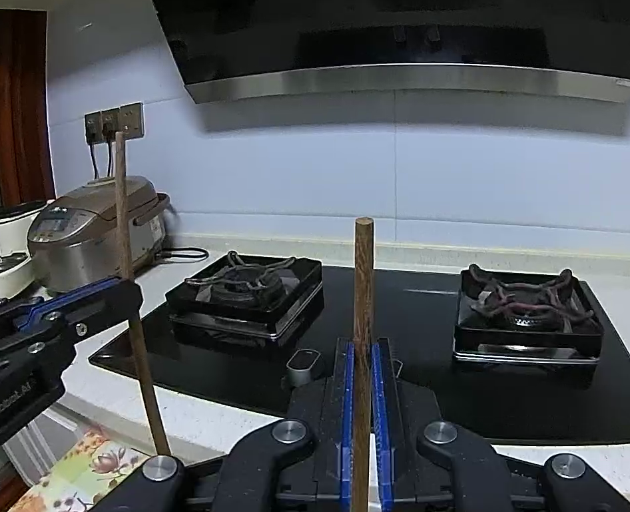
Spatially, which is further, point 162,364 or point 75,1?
point 75,1

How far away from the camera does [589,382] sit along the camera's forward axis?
420 millimetres

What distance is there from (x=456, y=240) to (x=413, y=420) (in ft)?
2.662

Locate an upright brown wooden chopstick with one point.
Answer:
[361, 343]

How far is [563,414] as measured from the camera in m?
0.381

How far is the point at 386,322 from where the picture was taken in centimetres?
63.2

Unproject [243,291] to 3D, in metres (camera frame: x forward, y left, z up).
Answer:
(0.652, 0.116, -0.057)

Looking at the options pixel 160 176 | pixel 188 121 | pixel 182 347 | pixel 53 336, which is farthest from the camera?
pixel 160 176

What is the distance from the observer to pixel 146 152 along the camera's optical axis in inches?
41.23

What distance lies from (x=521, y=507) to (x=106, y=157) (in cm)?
128.6

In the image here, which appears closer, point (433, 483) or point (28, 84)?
point (433, 483)

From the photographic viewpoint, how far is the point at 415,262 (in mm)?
860

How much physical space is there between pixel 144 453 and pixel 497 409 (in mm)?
473

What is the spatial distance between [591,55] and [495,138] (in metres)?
0.270

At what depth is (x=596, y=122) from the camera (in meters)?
0.655

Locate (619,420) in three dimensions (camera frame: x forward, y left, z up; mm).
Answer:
(345, -342, -193)

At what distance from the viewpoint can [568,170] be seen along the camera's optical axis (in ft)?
2.327

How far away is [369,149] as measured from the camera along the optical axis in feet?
2.774
